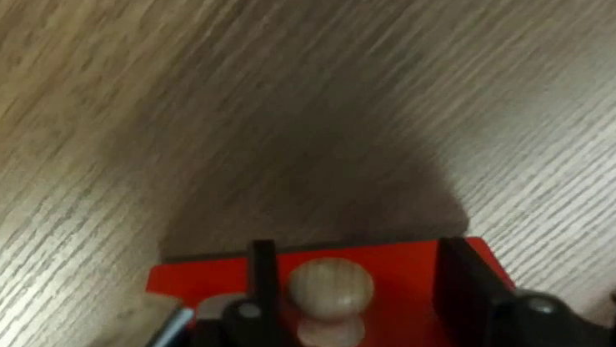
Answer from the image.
**Is pixel [196, 332] at a shallower depth than the round wooden knob at pixel [332, 289]?**
Yes

**i need the depth for pixel [348, 281]**
18.3 cm.

**What depth would a depth sensor at the camera report for pixel [228, 41]?**
Close to 18.3 cm.

**If you measured straight from the round wooden knob at pixel [332, 289] to pixel [196, 332] with a ruler, what would you get?**
Around 6.5 cm, point to point.

**Between pixel [467, 169] and pixel [348, 281], what's the distance?**
It's about 5.8 cm.

**Distance of pixel [528, 180] from the lens?**
Close to 21.1 cm.

**depth of pixel [467, 169]**
It's about 20.7 cm away.

